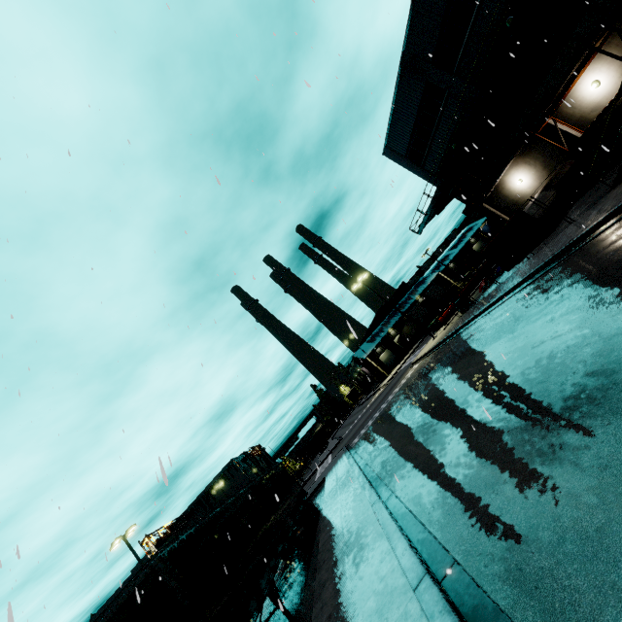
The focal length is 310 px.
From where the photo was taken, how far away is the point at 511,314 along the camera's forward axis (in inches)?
502

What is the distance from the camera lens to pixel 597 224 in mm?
10445

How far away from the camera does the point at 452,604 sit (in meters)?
3.94

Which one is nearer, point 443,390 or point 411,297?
point 443,390

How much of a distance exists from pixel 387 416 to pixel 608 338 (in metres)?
18.8

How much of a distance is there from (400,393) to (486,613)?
23.4 meters

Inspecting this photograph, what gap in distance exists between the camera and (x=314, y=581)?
10547mm

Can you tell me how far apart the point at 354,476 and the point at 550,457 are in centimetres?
1226

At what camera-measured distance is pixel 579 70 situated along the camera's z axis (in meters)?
15.1

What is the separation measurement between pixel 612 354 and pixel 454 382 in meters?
8.13

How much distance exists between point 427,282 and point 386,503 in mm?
61290

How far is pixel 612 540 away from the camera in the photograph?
2973 millimetres

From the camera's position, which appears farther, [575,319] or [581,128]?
[581,128]

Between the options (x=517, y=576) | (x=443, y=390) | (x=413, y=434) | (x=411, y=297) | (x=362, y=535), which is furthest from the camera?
(x=411, y=297)

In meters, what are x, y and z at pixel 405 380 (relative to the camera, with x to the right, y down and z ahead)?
(9.09, 6.67, 29.84)

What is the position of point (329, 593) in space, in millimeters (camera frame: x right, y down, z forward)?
(441, 6571, 7238)

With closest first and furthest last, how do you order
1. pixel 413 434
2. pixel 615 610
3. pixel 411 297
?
1. pixel 615 610
2. pixel 413 434
3. pixel 411 297

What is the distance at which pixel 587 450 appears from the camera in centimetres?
405

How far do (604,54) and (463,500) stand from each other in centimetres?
2231

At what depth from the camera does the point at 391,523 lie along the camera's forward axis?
7.03 m

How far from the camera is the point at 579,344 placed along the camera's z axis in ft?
20.4

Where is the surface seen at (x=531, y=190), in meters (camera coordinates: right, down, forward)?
(16.24, -8.92, 22.94)

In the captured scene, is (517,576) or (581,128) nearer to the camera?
(517,576)
